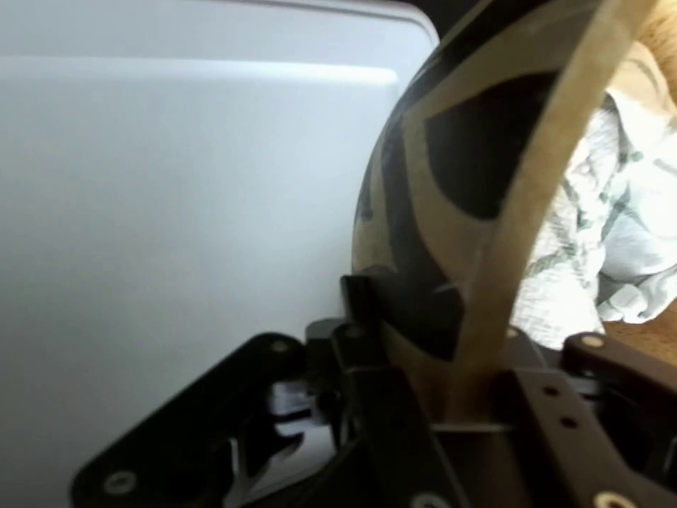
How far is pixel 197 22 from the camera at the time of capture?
356mm

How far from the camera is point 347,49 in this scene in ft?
1.385

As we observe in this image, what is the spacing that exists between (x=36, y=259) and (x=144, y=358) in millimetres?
106

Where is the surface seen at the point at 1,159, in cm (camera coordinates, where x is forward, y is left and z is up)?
(30.7, 21.0, 5.9)

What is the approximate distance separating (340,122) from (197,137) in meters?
0.127

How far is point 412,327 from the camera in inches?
4.68

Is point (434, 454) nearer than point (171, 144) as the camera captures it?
Yes

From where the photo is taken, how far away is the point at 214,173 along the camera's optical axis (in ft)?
1.262

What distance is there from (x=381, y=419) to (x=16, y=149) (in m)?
0.319

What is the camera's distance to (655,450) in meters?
0.108

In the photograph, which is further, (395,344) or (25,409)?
(25,409)

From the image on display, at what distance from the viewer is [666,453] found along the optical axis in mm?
105

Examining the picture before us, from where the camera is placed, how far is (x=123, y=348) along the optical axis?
0.371 metres

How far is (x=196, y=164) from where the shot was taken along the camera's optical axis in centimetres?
37.6

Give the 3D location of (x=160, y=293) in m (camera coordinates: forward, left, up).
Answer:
(0.378, 0.134, -0.029)

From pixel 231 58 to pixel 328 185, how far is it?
0.429 ft

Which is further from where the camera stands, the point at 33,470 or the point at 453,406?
the point at 33,470
